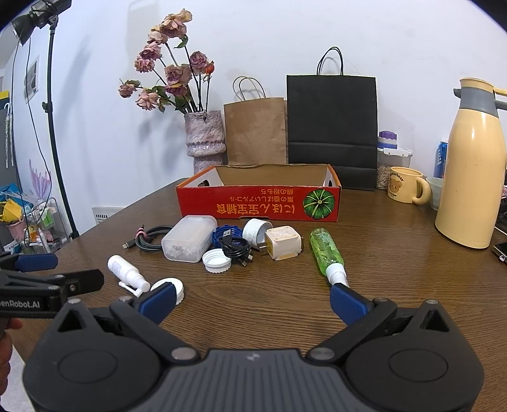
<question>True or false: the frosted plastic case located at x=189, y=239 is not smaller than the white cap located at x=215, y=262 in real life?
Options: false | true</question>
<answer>true</answer>
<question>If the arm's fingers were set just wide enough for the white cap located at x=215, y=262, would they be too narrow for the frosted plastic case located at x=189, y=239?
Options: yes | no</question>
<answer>yes</answer>
